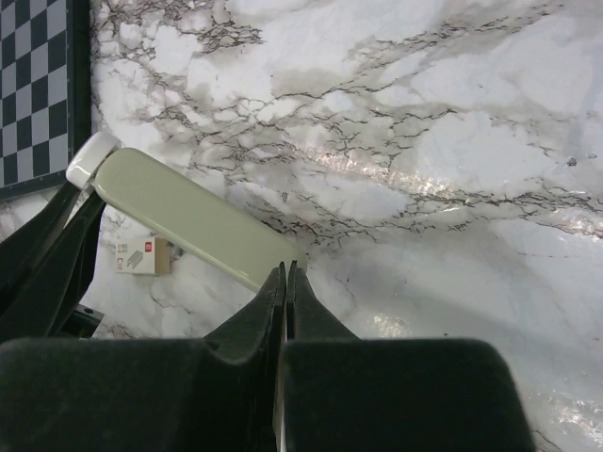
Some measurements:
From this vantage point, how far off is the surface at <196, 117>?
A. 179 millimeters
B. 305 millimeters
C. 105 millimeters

B

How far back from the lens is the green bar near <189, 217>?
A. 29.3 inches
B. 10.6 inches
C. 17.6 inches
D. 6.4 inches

D

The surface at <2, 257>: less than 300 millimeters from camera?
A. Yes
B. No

A

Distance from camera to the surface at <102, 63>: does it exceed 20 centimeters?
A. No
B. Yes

B

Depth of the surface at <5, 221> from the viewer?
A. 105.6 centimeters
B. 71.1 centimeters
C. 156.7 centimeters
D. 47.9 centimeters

D

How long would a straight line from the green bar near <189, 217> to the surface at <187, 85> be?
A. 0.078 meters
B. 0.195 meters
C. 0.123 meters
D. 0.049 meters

B

